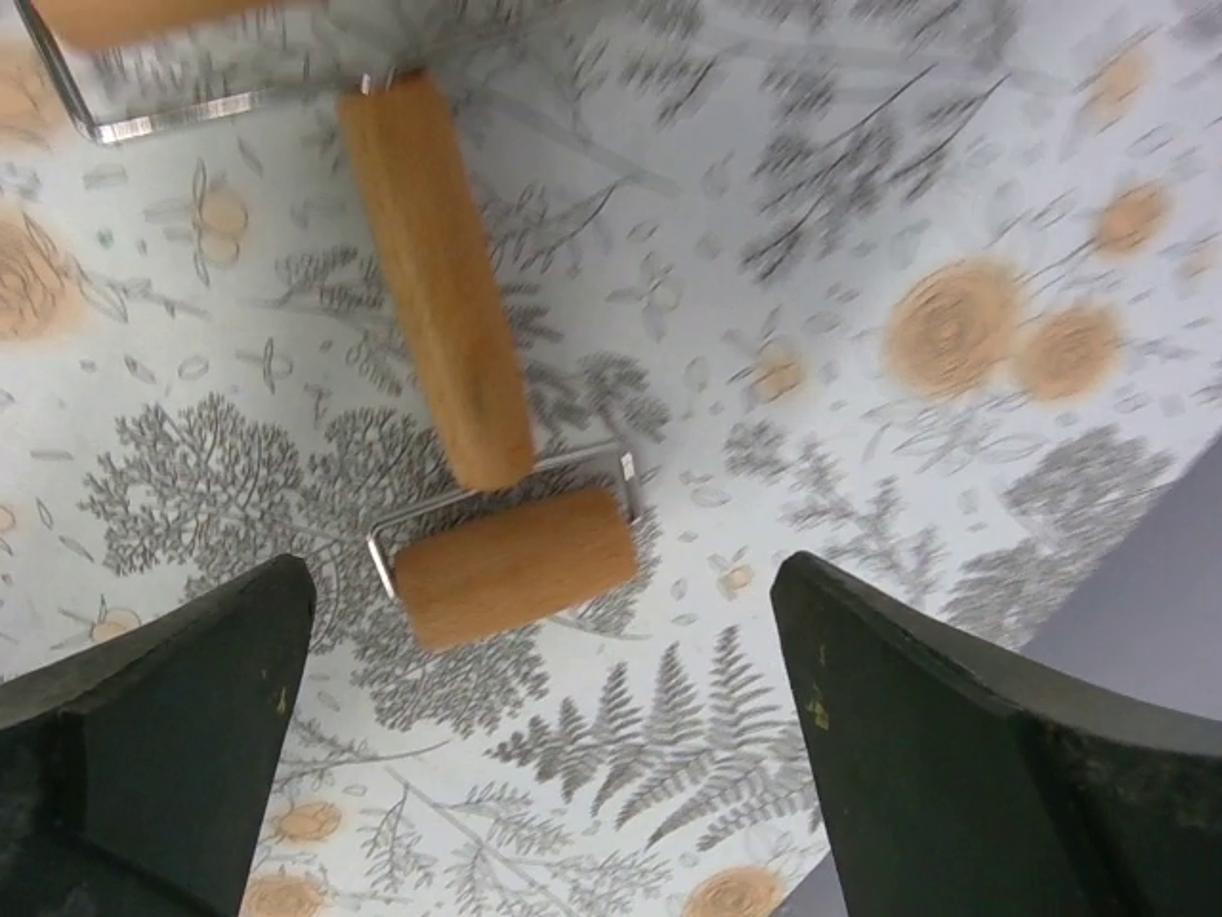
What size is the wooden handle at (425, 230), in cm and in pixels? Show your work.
Actual size ~ 9.0 cm
Edge pixels: (386, 89), (497, 487)
Size in pixels = sqrt((497 - 386)**2 + (487 - 89)**2) = 413 px
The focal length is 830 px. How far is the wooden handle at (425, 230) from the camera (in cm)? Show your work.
Depth = focal length * actual size / size in pixels = 830 * 9.0 / 413 = 18.1 cm
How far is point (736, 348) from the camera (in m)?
0.220
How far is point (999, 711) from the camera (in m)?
0.077
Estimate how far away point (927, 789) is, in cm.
9.1
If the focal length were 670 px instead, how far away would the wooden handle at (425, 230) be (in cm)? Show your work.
Depth = focal length * actual size / size in pixels = 670 * 9.0 / 413 = 14.6 cm
